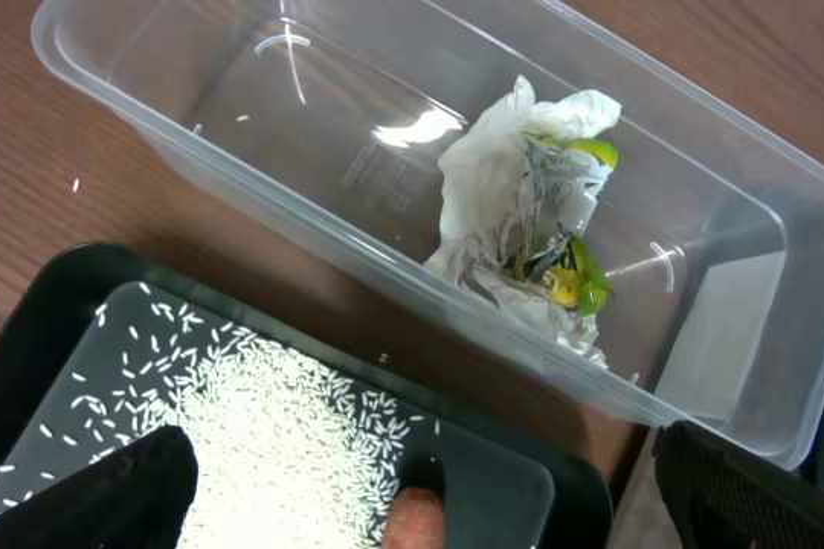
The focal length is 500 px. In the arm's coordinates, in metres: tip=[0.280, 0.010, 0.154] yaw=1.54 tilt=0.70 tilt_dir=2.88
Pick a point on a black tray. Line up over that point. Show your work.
Black tray: at (32, 353)
Where the gripper would land: (357, 410)
Offset right in the picture ≈ -0.145 m
Offset up in the picture ≈ 0.025 m
Picture right, in the arm's axes = (cos(yaw), sin(yaw)) = (cos(1.54), sin(1.54)) = (0.031, 1.000)
Picture up, in the arm's axes = (-sin(yaw), cos(yaw)) = (-1.000, 0.031)
Move = offset right × picture right + offset up × picture up = -0.145 × (0.031, 1.000) + 0.025 × (-1.000, 0.031) = (-0.029, -0.144) m
Target = tip + move = (0.280, 0.010) + (-0.029, -0.144) = (0.251, -0.134) m
Distance to move = √((-0.029)² + (-0.144)²) = 0.147 m
Lined up before the move (within 0.02 m)? 0.147 ≥ 0.02, so no
